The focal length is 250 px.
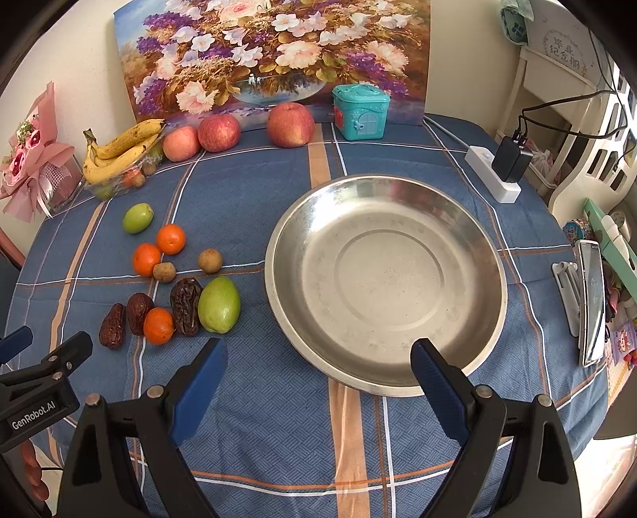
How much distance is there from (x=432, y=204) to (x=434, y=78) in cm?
38.0

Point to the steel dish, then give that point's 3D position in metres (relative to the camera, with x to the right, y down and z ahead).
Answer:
(470, 223), at (0.171, -0.056, 0.232)

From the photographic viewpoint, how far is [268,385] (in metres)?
0.188

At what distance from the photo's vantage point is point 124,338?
0.679 feet

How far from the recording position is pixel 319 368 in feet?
0.542

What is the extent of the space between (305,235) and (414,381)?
0.174 meters

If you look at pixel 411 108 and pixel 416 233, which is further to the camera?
pixel 411 108

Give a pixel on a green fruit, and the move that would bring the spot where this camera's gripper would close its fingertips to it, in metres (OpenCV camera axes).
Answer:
(219, 305), offset (-0.085, -0.009, 0.067)

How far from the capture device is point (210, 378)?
86 mm

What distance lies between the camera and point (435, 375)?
0.080m

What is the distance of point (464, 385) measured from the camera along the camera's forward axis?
0.067 meters

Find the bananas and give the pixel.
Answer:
[118,150]

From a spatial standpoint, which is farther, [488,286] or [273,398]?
[488,286]

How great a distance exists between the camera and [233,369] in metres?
0.195

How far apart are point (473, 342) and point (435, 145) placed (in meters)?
0.351

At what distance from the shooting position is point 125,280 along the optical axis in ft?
0.809

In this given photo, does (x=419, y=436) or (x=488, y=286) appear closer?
(x=419, y=436)

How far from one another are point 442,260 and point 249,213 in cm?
23.2

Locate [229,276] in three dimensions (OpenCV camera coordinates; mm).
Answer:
(-92, 3, 244)

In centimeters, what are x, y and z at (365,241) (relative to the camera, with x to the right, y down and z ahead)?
(5.1, -3.4, 25.9)
